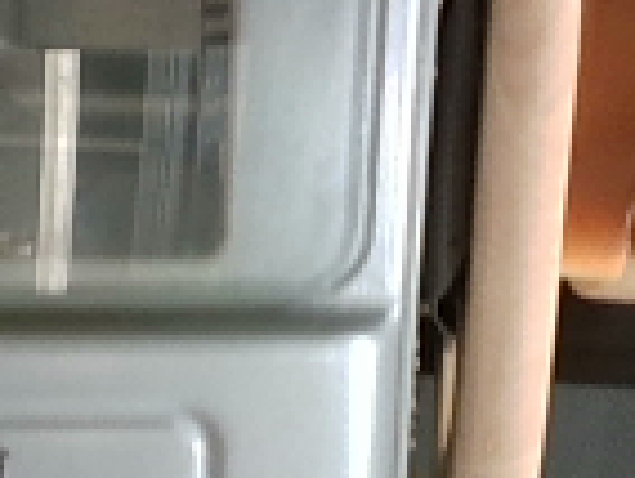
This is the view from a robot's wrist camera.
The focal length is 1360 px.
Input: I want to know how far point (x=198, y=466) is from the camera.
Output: It's 16 centimetres away.
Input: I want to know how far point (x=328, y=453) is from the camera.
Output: It's 17 centimetres away.
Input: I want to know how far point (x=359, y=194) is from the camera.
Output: It's 17 centimetres away.
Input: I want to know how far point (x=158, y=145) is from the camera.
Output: It's 17 centimetres away.
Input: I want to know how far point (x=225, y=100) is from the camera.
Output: It's 16 centimetres away.
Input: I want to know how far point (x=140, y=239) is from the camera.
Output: It's 16 centimetres away.
